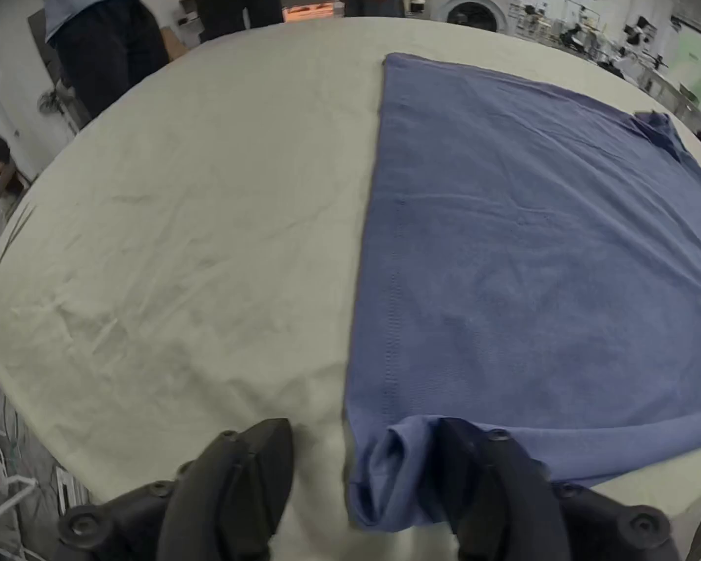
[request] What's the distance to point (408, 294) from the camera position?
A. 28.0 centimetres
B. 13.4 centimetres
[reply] B
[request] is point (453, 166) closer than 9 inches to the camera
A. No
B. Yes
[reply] B
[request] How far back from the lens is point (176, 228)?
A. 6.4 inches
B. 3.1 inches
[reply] A
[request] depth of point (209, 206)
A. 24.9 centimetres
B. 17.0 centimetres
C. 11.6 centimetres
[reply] B
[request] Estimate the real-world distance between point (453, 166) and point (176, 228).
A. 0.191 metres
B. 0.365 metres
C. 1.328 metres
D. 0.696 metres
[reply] A
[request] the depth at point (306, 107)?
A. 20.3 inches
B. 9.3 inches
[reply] B
